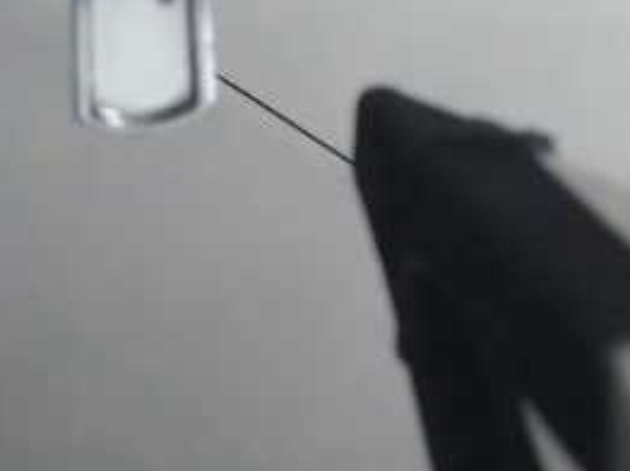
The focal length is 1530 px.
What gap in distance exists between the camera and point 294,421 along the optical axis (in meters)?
0.679

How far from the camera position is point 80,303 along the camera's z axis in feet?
2.337

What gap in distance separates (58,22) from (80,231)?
0.152m

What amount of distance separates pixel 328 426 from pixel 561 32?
292 millimetres

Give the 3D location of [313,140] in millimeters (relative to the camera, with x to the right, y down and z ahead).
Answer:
(-1, -49, 791)

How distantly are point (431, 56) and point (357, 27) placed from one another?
1.78 inches

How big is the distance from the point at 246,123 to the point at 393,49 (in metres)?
0.098

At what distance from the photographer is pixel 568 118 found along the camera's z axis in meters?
0.811

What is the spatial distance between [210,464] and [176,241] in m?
0.125

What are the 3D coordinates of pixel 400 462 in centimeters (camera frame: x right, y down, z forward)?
(3.6, 9.7, 66.9)

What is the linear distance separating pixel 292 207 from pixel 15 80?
168 mm

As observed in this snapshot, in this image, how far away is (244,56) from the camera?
0.827 m

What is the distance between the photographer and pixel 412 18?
33.60 inches

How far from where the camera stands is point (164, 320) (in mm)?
710

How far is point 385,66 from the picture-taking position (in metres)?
0.828

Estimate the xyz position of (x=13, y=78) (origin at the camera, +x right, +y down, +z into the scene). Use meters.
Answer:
(-0.160, -0.083, 0.802)

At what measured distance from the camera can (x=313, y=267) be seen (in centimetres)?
73.6

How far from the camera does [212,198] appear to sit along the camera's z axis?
2.492 feet
